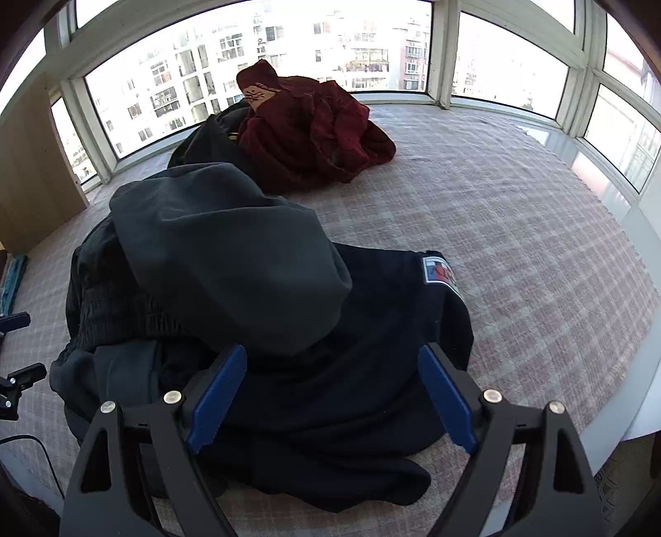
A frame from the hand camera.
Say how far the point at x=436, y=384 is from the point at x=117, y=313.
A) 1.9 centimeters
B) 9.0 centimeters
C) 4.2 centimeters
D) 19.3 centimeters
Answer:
D
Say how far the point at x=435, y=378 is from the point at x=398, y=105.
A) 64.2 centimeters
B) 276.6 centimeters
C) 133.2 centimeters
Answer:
A
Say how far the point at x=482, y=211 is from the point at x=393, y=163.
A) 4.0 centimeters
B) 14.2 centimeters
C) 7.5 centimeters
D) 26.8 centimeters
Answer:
B
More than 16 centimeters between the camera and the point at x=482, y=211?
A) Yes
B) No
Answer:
A
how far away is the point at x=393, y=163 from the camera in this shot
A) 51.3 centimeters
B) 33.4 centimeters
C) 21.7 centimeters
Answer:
B
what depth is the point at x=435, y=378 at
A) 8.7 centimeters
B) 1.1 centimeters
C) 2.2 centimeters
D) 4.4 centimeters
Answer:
A
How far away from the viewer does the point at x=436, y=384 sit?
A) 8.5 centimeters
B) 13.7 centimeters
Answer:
A
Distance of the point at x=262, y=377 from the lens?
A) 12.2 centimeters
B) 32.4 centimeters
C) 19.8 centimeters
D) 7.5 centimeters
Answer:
A
